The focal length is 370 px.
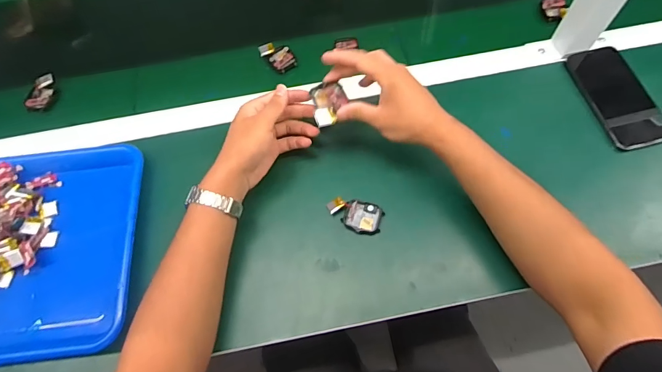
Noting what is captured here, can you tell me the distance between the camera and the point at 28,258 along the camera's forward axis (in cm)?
44.7

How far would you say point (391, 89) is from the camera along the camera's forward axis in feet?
1.280

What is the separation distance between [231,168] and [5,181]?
309 mm

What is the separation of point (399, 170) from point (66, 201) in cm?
43.0

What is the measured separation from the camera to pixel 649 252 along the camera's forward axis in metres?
0.412

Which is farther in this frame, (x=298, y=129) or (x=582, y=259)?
(x=298, y=129)

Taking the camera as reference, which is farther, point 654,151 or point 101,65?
point 101,65

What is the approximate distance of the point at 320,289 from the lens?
1.392 ft

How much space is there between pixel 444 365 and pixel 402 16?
0.840 meters

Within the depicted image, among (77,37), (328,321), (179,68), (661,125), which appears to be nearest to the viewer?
(328,321)

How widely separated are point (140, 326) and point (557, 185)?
511 millimetres

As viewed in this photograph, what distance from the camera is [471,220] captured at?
1.400 ft

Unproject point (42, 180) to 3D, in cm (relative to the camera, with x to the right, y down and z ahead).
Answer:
(-37.2, -0.7, 49.5)

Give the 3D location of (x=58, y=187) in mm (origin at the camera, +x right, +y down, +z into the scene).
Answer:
(-353, 2, 497)

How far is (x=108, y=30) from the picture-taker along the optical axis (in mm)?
1167

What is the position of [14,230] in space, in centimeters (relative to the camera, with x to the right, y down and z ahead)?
(-37.5, 5.3, 45.6)

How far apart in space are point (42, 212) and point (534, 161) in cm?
63.9

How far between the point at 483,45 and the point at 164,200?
766 millimetres

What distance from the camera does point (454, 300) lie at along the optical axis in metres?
0.411

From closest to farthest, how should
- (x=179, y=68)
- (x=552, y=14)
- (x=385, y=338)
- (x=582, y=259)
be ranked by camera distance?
(x=582, y=259), (x=552, y=14), (x=179, y=68), (x=385, y=338)

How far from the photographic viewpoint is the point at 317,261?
1.425ft

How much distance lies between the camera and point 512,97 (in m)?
0.511

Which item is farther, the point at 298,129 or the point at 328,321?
the point at 298,129
